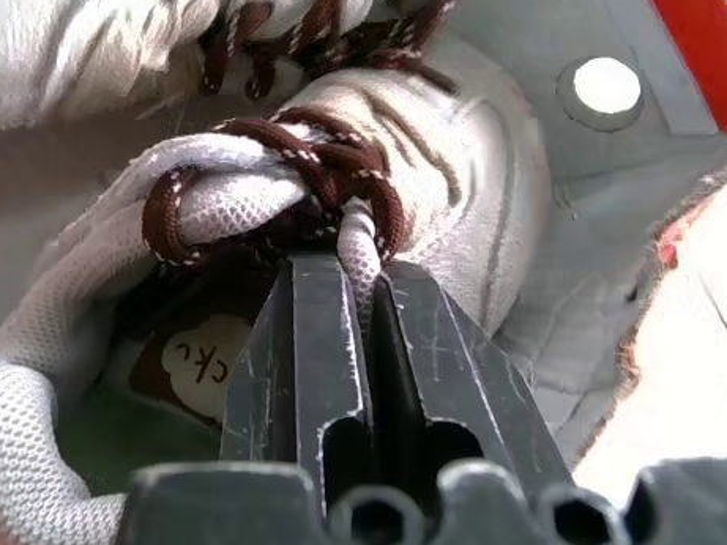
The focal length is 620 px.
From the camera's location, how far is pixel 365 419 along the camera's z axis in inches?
2.47

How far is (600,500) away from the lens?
5.5cm

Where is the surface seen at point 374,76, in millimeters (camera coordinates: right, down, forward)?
(2, -38, 118)

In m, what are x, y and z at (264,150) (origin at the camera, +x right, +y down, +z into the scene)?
(-0.015, -0.018, 0.092)

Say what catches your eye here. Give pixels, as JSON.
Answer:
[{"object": "red side wall", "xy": [682, 0]}]

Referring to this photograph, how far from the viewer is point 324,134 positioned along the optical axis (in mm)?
98

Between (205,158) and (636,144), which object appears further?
(636,144)

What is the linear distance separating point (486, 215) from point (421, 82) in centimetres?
3.0

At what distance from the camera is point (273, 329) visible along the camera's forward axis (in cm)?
7.7

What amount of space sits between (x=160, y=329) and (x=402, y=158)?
5.0 centimetres

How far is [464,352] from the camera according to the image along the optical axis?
0.072 metres

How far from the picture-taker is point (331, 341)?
7.0cm

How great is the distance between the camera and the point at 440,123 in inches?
4.52

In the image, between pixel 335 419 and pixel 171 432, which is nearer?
pixel 335 419

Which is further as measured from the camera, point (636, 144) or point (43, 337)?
point (636, 144)

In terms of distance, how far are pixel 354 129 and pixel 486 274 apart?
0.126 feet

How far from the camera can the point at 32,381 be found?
81mm

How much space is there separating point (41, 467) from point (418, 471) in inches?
1.81
